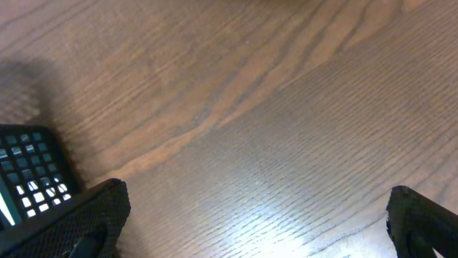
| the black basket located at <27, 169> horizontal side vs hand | left |
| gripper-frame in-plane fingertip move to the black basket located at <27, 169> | left by 217 mm, down by 94 mm |
